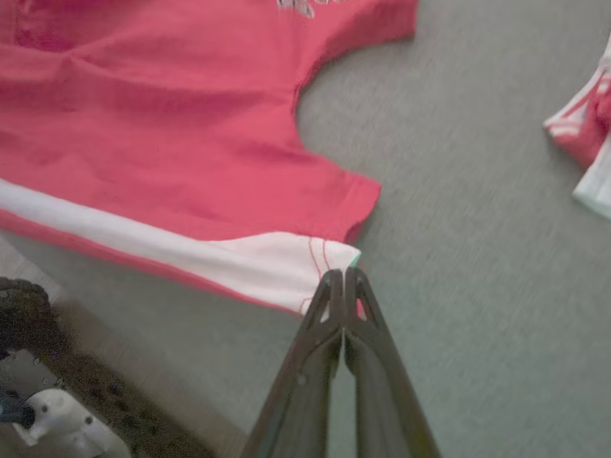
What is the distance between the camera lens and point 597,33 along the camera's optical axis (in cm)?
21.3

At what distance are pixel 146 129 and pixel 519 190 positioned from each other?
0.232m

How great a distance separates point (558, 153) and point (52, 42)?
350 millimetres

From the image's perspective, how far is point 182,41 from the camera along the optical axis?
23.9 cm

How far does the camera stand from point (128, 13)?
0.257 meters

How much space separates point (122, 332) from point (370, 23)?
0.260m

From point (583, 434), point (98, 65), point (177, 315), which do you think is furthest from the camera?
point (98, 65)

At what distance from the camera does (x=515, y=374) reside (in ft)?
0.529

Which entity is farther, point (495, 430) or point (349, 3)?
point (349, 3)

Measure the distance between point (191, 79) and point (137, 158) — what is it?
6.3 cm

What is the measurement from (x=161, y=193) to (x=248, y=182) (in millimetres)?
50

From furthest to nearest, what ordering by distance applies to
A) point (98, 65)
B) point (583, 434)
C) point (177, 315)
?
point (98, 65), point (177, 315), point (583, 434)

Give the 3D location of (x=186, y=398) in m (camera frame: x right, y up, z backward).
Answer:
(-0.075, -0.107, -0.209)

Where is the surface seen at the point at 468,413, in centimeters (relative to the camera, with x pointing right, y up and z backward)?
(8.7, -9.9, -16.2)

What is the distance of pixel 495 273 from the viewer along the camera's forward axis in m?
0.176

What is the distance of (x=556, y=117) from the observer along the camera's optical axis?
19.2 centimetres

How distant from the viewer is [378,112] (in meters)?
0.214

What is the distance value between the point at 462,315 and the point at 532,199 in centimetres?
8.1

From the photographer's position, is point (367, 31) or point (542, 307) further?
point (367, 31)

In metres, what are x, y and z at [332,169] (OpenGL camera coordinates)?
(0.016, 0.034, -0.194)

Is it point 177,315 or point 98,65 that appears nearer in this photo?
point 177,315

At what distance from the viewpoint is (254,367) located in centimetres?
19.6

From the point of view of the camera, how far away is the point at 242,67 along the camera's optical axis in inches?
9.08
